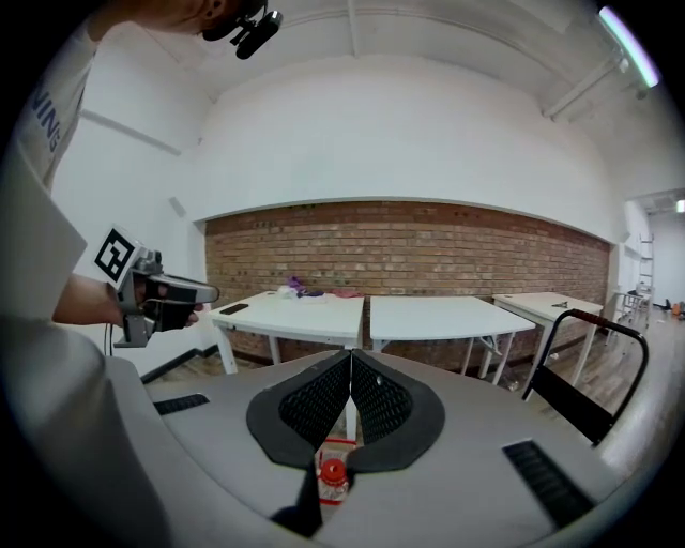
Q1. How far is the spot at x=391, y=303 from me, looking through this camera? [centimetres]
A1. 99.3 cm, roughly.

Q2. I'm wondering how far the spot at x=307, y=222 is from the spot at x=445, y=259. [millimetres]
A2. I get 1060 mm.

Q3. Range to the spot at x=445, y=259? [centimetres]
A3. About 107.7 cm.

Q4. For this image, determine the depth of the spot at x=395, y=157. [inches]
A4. Around 36.4 in.

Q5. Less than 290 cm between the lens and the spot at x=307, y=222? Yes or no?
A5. Yes.

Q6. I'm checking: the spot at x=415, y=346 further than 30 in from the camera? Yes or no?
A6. Yes.

